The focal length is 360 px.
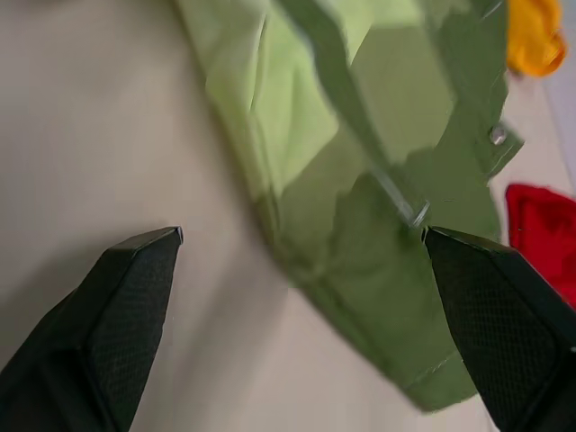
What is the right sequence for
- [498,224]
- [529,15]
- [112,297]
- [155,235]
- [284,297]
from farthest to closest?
[529,15], [498,224], [284,297], [155,235], [112,297]

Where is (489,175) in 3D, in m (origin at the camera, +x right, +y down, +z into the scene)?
(0.151, -0.029, 0.259)

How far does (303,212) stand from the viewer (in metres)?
0.121

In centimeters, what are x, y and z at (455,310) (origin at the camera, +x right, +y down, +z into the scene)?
(4.0, 2.2, 8.2)

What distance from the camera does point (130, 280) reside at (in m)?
0.068

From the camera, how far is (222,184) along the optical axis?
11.8 cm

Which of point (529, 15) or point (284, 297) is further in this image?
point (529, 15)

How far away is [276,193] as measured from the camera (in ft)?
0.378

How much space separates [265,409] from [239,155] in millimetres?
78

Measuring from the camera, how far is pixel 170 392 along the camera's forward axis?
0.302 feet

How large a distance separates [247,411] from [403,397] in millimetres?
76

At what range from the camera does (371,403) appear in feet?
0.436

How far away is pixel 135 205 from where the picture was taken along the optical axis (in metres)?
0.099

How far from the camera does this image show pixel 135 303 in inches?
2.74

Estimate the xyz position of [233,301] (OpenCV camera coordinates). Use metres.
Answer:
(-0.016, 0.027, 0.111)

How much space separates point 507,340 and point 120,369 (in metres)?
0.071

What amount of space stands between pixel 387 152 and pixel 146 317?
11.5cm

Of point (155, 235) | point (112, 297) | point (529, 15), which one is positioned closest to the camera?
point (112, 297)

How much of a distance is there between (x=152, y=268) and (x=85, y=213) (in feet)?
0.093

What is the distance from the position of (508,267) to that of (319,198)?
0.066 m

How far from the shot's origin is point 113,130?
10.0cm

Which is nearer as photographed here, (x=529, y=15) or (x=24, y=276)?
(x=24, y=276)
